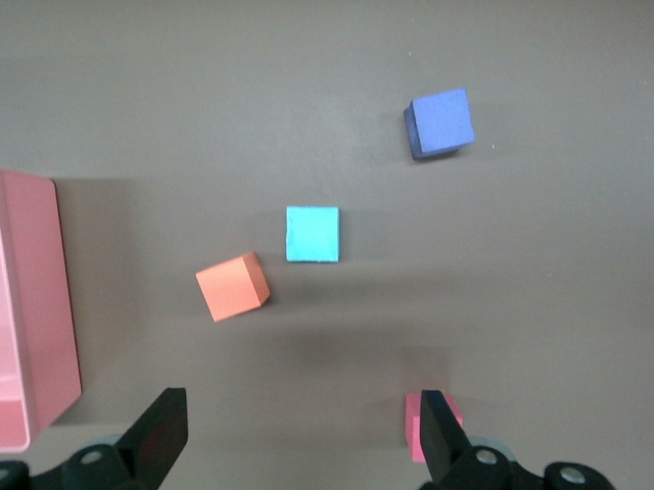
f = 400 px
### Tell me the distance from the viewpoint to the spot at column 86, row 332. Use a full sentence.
As far as I can tell, the spot at column 86, row 332 is 21 in from the camera.

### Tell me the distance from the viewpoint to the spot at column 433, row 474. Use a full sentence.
As far as I can tell, the spot at column 433, row 474 is 5 in from the camera.

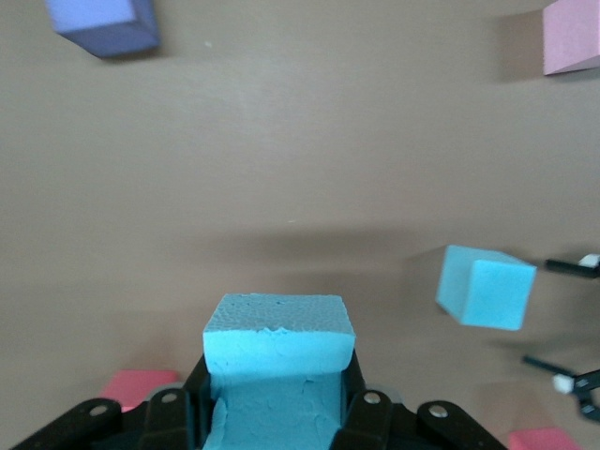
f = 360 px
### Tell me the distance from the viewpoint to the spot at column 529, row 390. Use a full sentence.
As far as I can tell, the spot at column 529, row 390 is 16 in from the camera.

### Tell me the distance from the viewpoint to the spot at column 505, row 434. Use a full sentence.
As far as I can tell, the spot at column 505, row 434 is 17 in from the camera.

